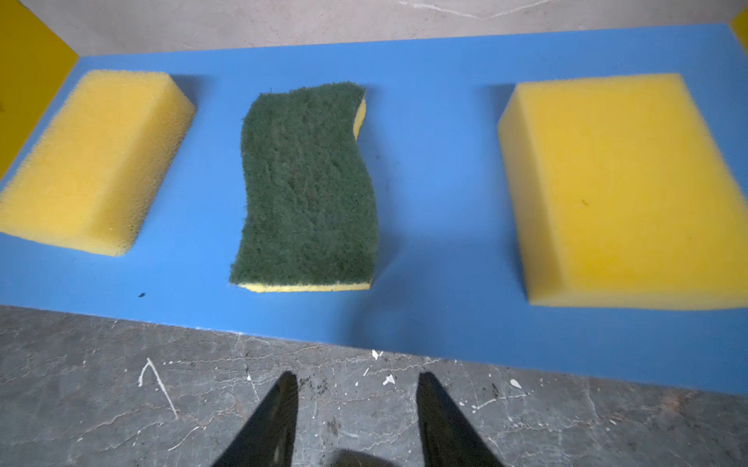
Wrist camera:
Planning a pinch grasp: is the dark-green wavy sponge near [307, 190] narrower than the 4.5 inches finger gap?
yes

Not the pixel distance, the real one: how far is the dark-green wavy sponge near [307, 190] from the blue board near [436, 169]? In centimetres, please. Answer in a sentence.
In the real scene, the dark-green wavy sponge near [307, 190] and the blue board near [436, 169] are separated by 7.6 centimetres, point to point.

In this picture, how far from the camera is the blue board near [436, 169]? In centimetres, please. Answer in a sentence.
Seen from the camera, the blue board near [436, 169] lies at a depth of 15.3 centimetres.

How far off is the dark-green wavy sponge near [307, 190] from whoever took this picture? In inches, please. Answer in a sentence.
The z-distance from the camera to the dark-green wavy sponge near [307, 190] is 5.2 inches.

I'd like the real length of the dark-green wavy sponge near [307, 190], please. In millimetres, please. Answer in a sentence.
End to end, the dark-green wavy sponge near [307, 190] spans about 111 millimetres.

